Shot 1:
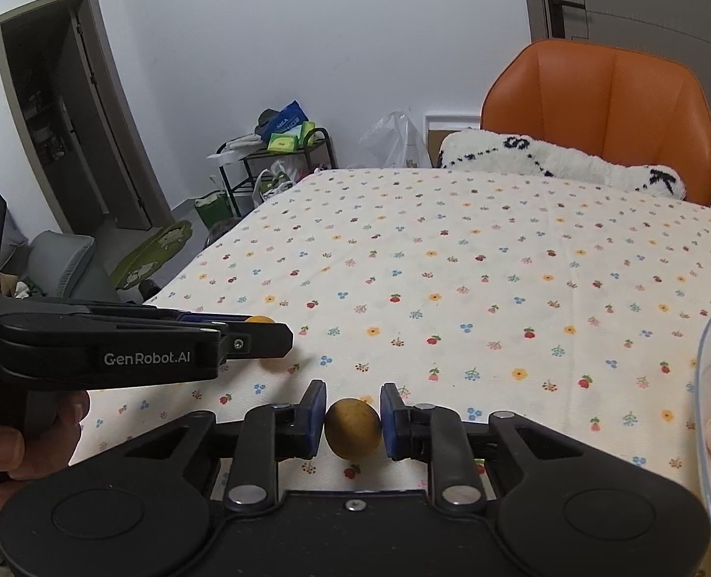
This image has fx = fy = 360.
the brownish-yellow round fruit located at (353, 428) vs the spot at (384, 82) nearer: the brownish-yellow round fruit located at (353, 428)
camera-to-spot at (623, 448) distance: 4.8 inches
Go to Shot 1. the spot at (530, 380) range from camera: 6.6 inches
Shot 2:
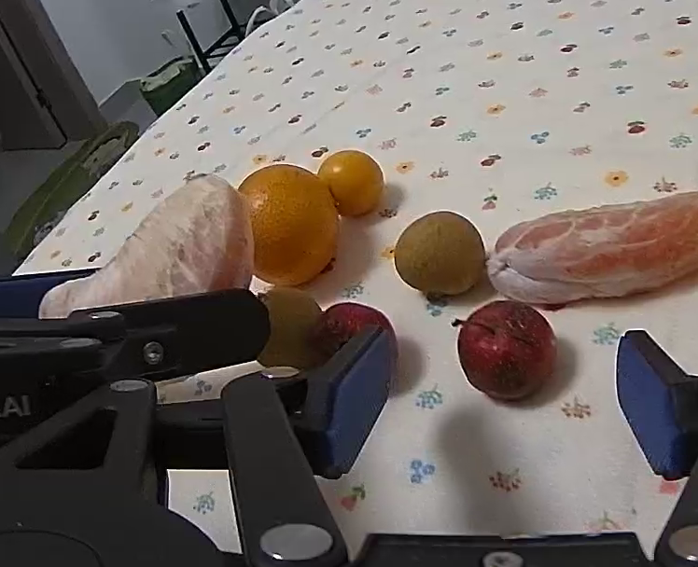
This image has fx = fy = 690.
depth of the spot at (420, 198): 10.2 inches
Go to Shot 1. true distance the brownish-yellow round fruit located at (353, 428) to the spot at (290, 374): 3.7 inches
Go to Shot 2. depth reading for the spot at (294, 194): 9.1 inches
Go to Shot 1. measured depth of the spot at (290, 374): 8.0 inches
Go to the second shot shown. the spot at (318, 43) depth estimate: 16.5 inches
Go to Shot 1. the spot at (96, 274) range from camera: 47.6 inches
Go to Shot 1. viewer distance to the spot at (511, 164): 22.2 inches
